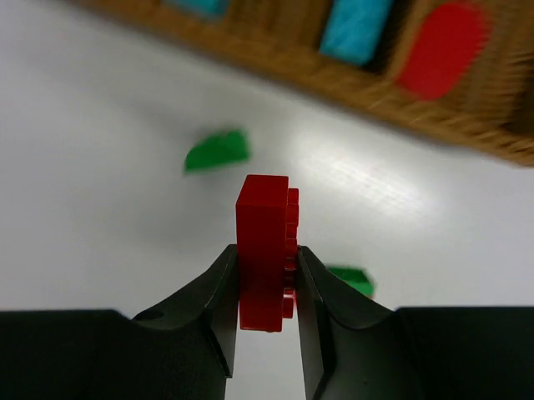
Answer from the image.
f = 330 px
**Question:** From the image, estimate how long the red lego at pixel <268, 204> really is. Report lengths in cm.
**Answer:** I'd say 6.9 cm.

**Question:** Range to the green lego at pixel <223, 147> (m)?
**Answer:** Somewhere near 0.195 m.

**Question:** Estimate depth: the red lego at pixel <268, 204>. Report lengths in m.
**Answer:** I'd say 0.120 m.

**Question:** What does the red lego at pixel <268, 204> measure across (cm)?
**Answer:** That'd be about 2.3 cm.

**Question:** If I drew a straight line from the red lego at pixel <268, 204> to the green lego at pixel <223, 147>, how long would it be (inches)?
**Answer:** The distance is about 3.4 in.

